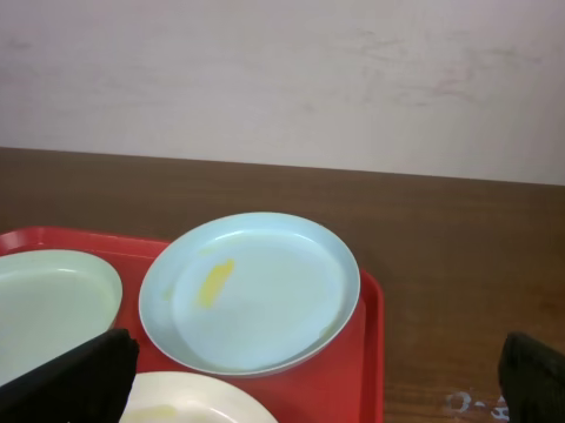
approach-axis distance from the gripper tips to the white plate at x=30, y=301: 202 millimetres
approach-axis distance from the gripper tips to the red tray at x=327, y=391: 122 millimetres
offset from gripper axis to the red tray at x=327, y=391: 8 millimetres to the right, 161 millimetres down
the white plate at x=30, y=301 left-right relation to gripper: left
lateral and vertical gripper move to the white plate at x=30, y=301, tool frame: 259 millimetres to the left, 145 millimetres down
